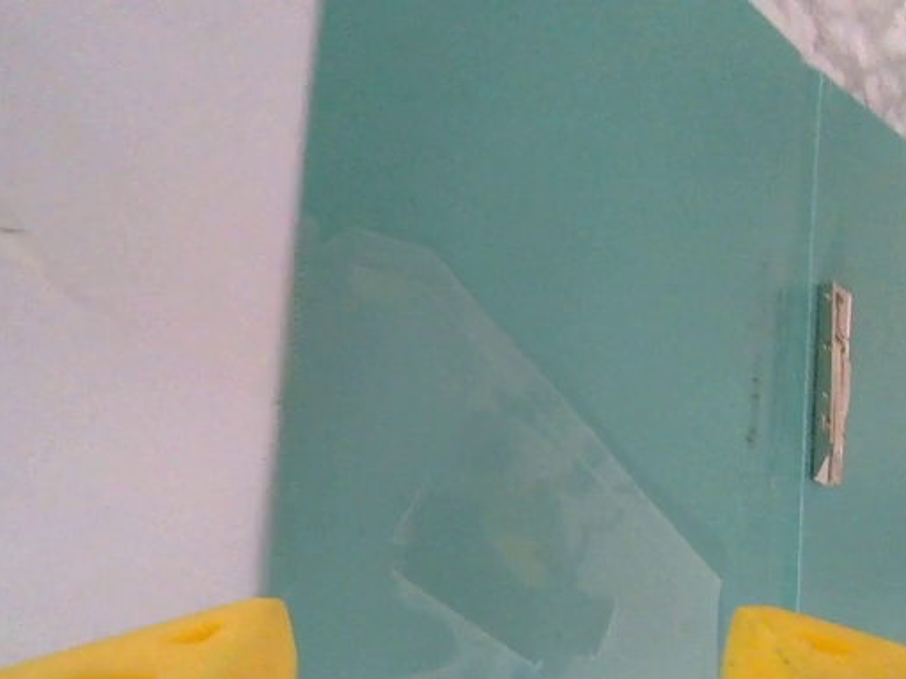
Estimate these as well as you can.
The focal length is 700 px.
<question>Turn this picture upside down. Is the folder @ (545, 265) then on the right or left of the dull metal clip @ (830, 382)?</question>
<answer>right</answer>
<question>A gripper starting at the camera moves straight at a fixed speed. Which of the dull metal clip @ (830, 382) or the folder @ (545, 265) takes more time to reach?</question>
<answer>the dull metal clip</answer>
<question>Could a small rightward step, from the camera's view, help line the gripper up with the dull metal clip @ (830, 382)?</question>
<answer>yes</answer>
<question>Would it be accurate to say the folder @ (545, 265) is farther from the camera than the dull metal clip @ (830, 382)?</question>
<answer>no</answer>
